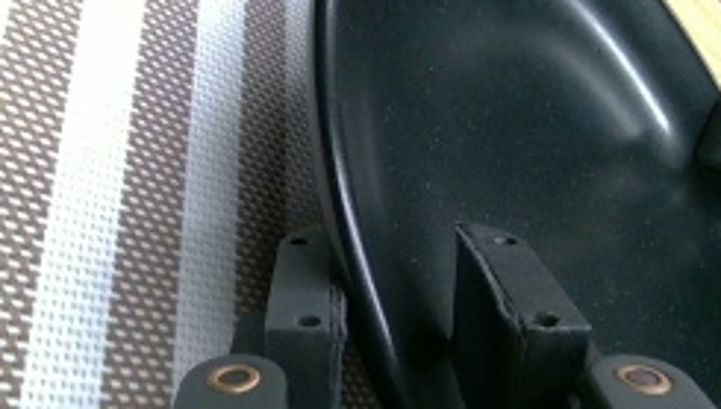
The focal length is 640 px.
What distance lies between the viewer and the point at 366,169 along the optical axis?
0.117 metres

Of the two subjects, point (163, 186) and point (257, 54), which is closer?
point (163, 186)

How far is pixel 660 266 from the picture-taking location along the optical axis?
0.209 meters

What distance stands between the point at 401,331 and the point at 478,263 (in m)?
0.016

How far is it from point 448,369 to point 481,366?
1.7cm

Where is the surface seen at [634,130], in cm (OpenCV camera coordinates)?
(9.4, -2.5, 22.3)

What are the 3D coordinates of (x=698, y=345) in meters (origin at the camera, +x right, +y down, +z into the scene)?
(0.107, 0.045, 0.201)

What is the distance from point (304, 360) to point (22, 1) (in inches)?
3.19

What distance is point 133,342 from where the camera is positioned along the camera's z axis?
0.326ft

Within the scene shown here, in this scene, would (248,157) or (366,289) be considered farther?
(248,157)

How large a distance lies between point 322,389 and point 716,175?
203mm

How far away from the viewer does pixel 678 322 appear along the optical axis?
0.663ft

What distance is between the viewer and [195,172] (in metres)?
0.120

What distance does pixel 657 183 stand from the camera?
0.728 ft

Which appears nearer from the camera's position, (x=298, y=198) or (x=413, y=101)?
(x=298, y=198)

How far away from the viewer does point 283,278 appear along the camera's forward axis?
0.285 ft

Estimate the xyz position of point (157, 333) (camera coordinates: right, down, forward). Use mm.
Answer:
(-33, 21, 102)

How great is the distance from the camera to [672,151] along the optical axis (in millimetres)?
226

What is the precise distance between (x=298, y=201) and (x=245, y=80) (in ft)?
0.097

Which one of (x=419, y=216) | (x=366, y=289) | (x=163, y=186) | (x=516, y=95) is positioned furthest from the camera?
(x=516, y=95)

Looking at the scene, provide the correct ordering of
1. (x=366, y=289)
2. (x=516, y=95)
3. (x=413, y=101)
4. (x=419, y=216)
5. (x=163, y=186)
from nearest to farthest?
(x=366, y=289)
(x=163, y=186)
(x=419, y=216)
(x=413, y=101)
(x=516, y=95)

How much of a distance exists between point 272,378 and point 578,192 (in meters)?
0.151

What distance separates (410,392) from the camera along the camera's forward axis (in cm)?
8.1
